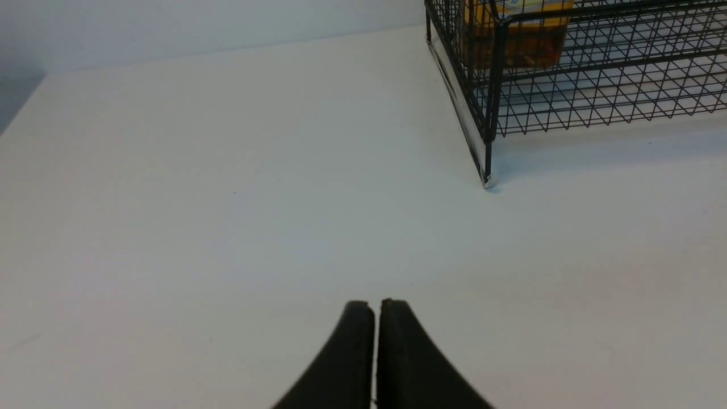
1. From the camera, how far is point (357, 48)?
Maybe 0.528 metres.
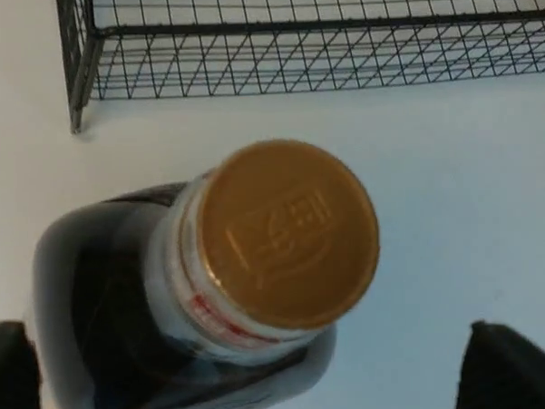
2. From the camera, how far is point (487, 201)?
Maybe 0.465 metres.
